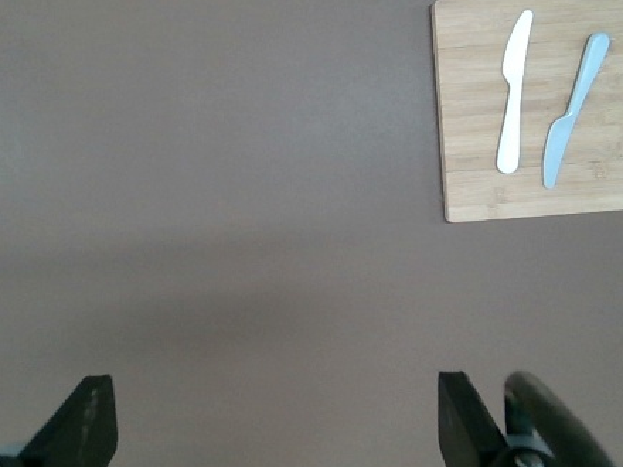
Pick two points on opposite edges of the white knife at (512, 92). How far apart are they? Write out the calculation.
Physical size ≈ 16.8 cm
Opposite edges: (504, 173), (520, 15)
Size in the image = sqrt((520 - 504)^2 + (173 - 15)^2) = 159 px
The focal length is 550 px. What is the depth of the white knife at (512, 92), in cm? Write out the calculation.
Distance from the camera = focal length * physical size / size in the image = 550 * 16.8 / 159 = 58.1 cm
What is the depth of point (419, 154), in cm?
60.0
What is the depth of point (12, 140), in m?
0.60
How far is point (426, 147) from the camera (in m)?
0.60
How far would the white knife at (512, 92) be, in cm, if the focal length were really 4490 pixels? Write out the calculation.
Distance from the camera = focal length * physical size / size in the image = 4490 * 16.8 / 159 = 474.4 cm
